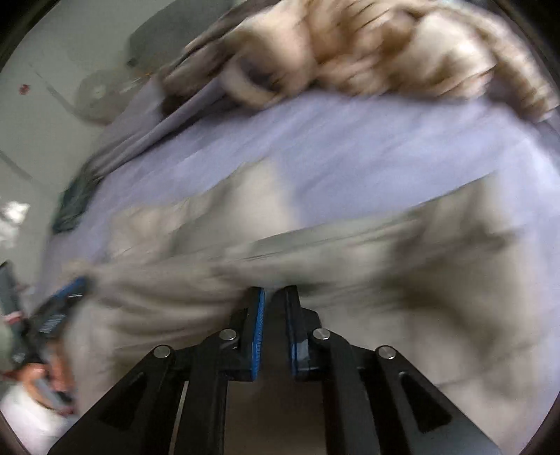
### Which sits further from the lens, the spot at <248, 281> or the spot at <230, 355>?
My answer is the spot at <248, 281>.

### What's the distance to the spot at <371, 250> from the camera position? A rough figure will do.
It's about 11 centimeters away.

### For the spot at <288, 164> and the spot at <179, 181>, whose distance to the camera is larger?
The spot at <179, 181>.

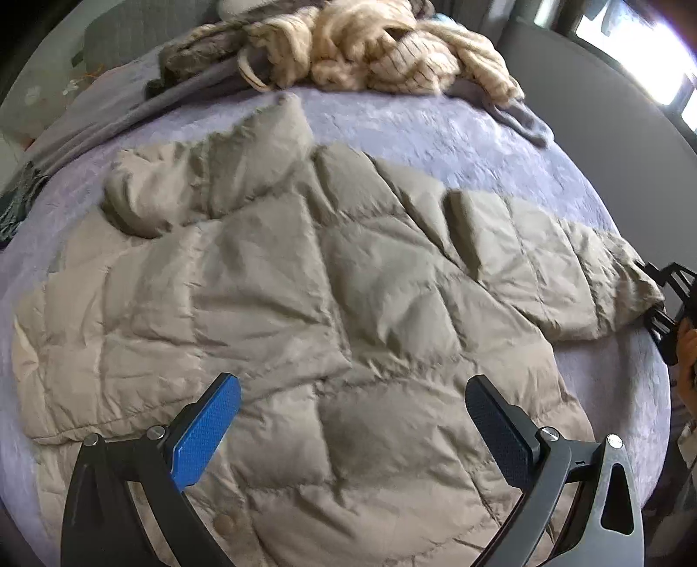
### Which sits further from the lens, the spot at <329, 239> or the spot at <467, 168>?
My answer is the spot at <467, 168>.

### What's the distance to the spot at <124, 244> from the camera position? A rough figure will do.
It's about 16 centimeters away.

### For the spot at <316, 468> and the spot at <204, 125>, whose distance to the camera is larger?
The spot at <204, 125>.

